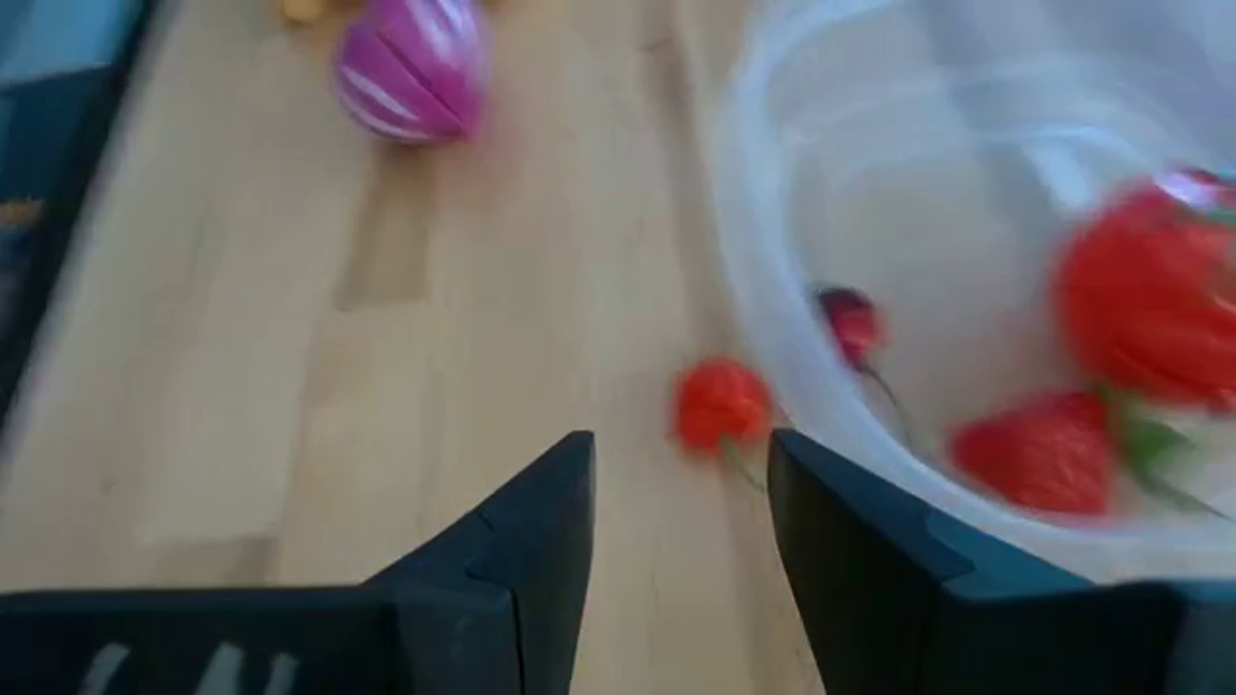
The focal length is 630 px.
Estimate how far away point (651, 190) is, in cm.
20.8
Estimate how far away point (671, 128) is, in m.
0.22
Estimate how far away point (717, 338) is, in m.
0.18
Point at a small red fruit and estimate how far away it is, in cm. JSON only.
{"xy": [721, 404], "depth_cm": 16.1}
